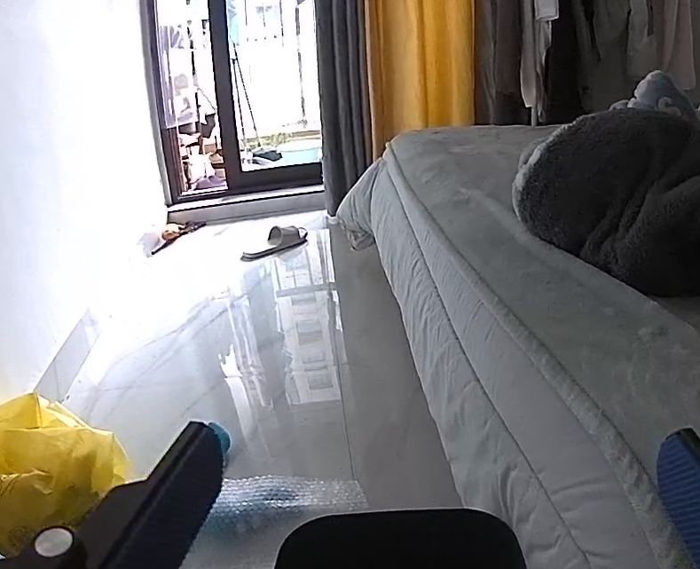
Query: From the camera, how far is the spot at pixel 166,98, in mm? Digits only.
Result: 2249
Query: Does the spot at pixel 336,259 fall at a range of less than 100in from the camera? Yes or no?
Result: Yes
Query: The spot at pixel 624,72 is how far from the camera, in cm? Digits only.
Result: 198.1
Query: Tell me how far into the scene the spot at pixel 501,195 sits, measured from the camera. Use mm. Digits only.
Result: 778
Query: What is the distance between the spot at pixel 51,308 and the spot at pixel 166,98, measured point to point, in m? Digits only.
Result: 1.336
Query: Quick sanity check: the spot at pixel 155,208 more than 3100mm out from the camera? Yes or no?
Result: No
